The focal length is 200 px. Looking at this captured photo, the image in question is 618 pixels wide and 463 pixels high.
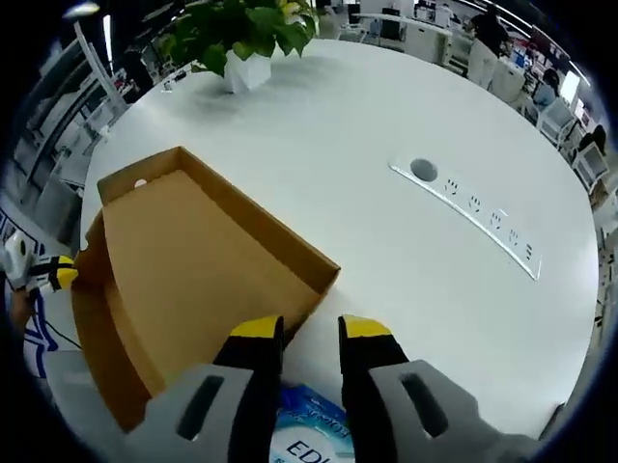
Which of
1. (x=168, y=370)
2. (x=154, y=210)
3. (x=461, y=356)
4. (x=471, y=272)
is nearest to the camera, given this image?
(x=168, y=370)

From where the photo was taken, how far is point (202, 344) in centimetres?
12.3

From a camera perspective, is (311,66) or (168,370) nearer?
(168,370)

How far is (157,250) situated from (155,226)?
0.034 meters

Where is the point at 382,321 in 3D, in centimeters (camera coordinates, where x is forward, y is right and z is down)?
(17.0, 6.9, 8.9)

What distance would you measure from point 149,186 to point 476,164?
1.662 feet

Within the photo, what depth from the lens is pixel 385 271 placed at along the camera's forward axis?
19.1cm

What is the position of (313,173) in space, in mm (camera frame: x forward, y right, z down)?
(255, 4, -71)

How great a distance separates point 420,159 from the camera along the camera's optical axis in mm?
246

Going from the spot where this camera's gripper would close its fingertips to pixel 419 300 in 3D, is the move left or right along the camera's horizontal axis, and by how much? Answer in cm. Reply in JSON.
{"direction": "right", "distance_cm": 9.8}

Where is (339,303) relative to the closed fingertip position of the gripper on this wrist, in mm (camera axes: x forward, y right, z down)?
(56, 17, 17)

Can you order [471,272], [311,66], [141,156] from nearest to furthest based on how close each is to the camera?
[471,272] → [141,156] → [311,66]

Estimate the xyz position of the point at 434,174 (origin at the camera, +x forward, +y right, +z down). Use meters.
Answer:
(0.233, 0.169, -0.074)

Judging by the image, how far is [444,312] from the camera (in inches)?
6.40

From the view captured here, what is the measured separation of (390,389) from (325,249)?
166 mm

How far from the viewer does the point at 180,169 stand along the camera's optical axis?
270 millimetres

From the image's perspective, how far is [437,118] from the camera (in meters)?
0.286

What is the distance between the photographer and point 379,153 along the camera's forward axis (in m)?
0.257

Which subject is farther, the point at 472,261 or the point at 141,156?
the point at 141,156

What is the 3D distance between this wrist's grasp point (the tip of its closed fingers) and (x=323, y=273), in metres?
0.040

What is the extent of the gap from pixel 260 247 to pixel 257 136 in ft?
0.666

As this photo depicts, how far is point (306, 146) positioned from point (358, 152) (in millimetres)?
76

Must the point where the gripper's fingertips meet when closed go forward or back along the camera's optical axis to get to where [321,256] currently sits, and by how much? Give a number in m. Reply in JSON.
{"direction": "forward", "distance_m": 0.032}

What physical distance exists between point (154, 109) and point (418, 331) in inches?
40.07

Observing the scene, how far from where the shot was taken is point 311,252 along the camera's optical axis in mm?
163

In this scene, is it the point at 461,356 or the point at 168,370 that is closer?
the point at 168,370

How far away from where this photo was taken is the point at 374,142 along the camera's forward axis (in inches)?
10.54
